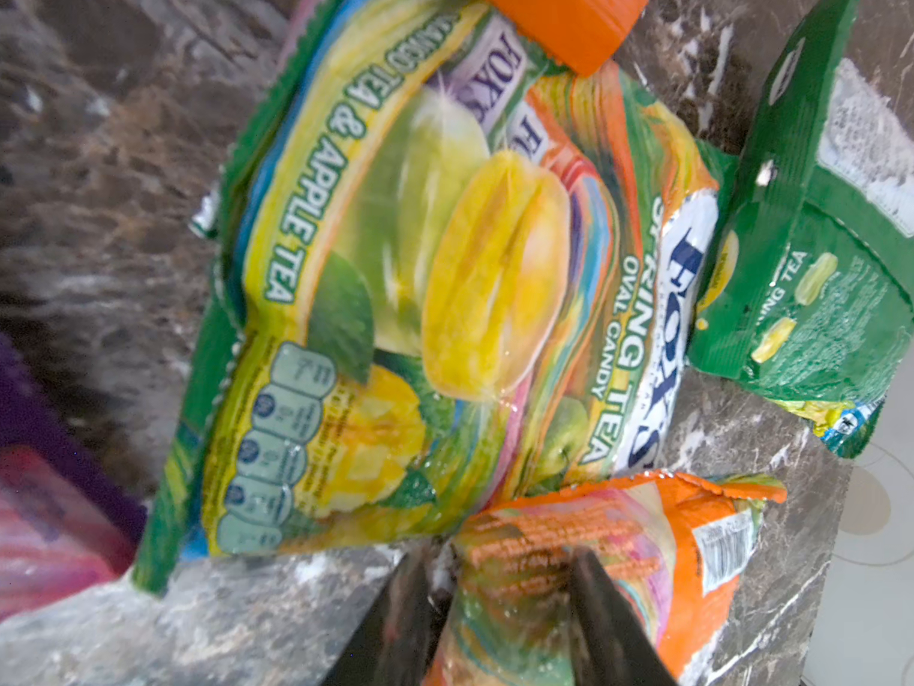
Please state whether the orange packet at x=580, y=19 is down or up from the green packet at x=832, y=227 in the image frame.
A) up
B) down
A

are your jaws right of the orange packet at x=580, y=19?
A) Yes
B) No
B

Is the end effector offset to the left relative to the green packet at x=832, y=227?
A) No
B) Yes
B

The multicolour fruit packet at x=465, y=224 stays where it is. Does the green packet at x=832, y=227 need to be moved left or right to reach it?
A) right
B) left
B

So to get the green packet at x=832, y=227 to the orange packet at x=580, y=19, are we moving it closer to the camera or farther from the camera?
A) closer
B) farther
A

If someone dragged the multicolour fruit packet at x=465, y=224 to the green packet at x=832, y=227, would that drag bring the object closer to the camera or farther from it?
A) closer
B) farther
B

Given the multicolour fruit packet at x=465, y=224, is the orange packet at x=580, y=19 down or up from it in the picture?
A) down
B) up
B

